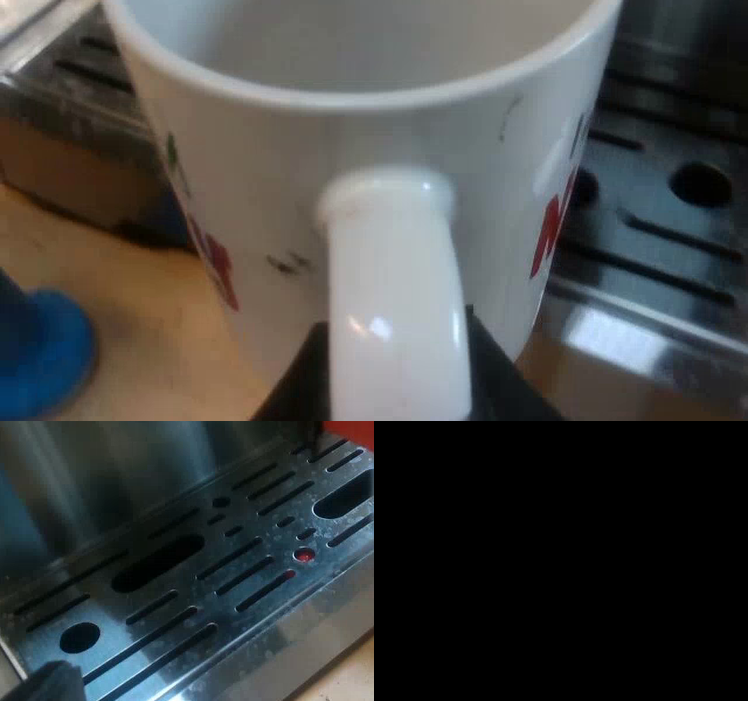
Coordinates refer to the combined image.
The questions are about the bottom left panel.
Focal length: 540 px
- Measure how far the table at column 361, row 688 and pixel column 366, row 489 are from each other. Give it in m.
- 0.11 metres
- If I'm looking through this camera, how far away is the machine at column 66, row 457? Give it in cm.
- 27 centimetres
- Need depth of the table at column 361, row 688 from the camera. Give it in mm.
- 259 millimetres
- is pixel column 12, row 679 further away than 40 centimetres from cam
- No
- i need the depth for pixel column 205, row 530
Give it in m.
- 0.29 metres
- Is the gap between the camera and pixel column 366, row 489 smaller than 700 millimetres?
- Yes
